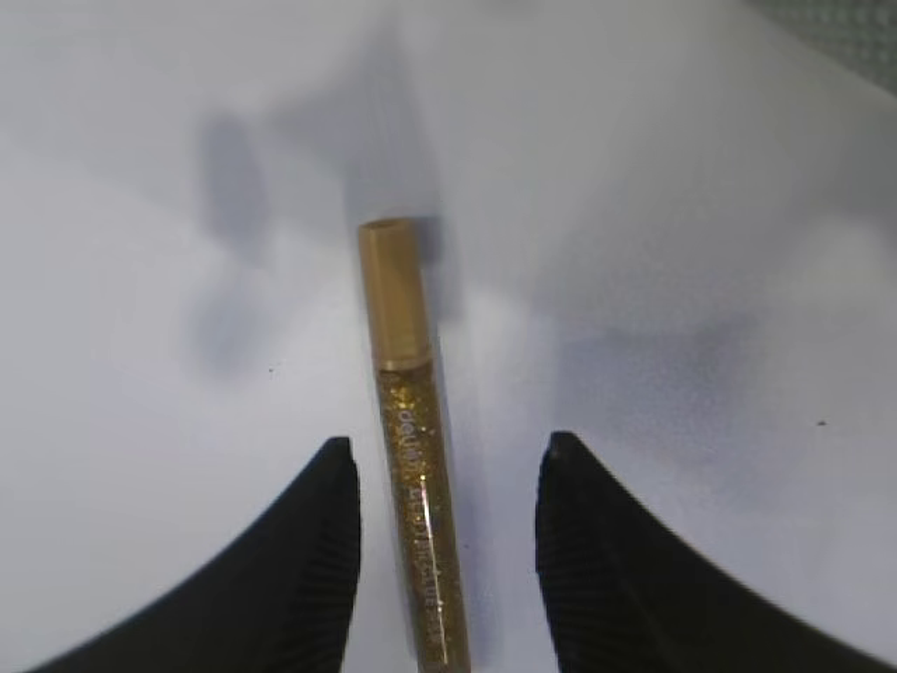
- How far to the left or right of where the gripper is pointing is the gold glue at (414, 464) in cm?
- left by 0.7 cm
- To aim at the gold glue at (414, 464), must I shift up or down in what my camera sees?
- down
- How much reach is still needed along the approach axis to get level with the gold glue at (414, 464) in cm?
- 3.2 cm
